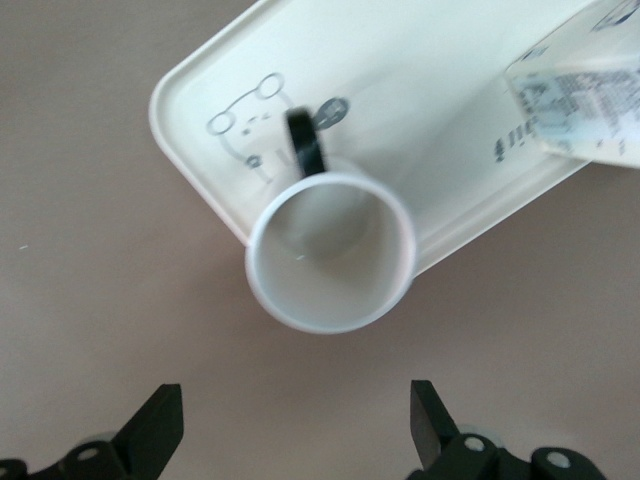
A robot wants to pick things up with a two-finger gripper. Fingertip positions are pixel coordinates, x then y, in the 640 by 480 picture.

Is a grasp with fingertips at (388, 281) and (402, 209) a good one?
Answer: No

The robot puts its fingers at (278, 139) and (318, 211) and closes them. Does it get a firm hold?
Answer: Yes

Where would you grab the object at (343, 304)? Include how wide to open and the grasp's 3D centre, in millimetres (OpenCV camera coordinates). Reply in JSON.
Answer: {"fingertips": [[231, 255], [285, 245]], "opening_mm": 33, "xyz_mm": [-39, 4, 236]}

